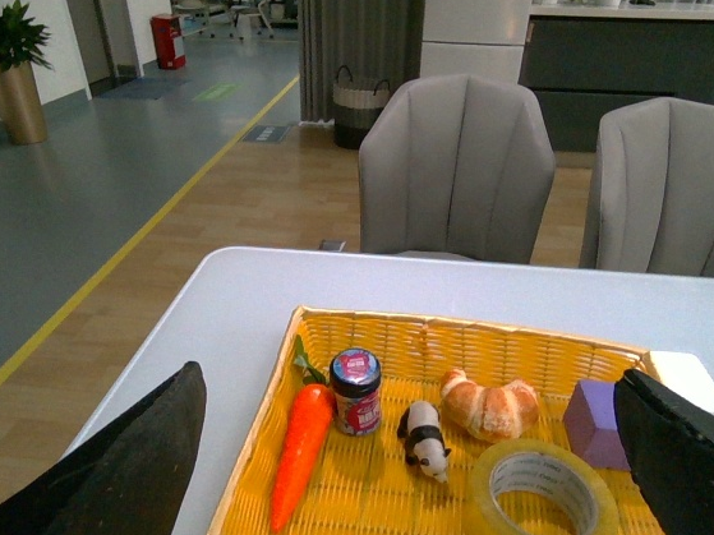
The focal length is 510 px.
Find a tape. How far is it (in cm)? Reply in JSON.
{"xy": [530, 466], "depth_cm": 43.2}
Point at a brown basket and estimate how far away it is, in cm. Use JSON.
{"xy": [368, 517], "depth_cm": 42.8}
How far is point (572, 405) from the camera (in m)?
0.492
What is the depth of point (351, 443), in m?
0.491
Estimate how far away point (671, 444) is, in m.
0.082
